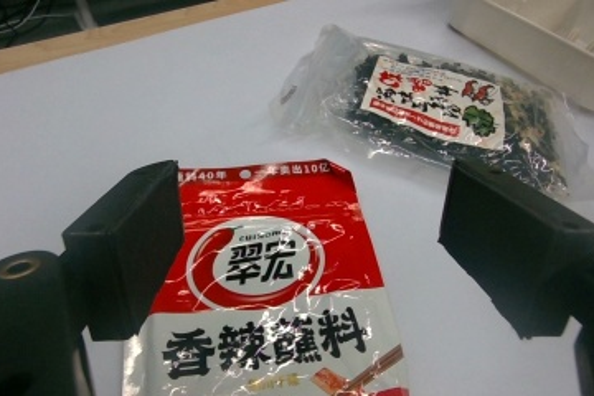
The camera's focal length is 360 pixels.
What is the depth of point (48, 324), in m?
0.054
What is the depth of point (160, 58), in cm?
35.7
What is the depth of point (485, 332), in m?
0.221
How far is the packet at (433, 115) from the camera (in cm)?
32.5
